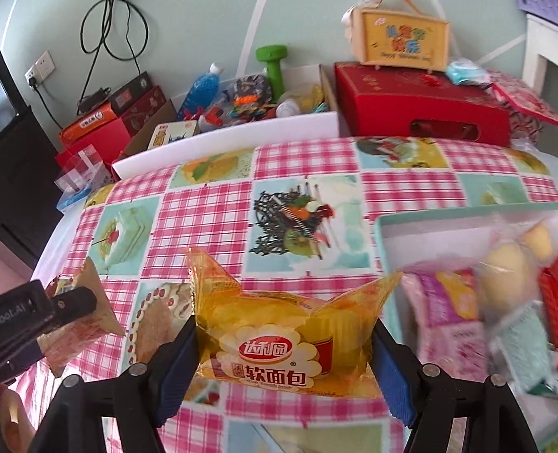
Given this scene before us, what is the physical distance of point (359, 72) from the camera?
437mm

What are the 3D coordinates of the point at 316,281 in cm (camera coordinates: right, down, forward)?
(3.3, 4.8, 21.6)

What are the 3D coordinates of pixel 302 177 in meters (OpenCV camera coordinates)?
(0.027, -0.057, 0.291)

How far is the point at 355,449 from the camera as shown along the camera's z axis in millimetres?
120

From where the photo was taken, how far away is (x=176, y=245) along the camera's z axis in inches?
10.72

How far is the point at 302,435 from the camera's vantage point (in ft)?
0.442

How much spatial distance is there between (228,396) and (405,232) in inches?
8.33

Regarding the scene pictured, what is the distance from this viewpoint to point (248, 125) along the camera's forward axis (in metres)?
0.353

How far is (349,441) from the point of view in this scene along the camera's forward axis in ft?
0.411

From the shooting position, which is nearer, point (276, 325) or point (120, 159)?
point (276, 325)

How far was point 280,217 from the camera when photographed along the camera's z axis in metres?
0.267

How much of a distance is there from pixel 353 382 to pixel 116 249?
1.052 feet

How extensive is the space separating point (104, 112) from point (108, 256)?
37.9 cm

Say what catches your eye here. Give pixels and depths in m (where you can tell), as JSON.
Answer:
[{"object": "snacks", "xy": [524, 310]}, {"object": "pale green box", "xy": [384, 224], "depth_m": 0.216}]

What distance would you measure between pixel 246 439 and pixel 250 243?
18.2 cm

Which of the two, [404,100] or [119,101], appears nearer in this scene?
[404,100]

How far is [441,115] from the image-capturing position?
0.344m

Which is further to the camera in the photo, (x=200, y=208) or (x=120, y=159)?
(x=120, y=159)
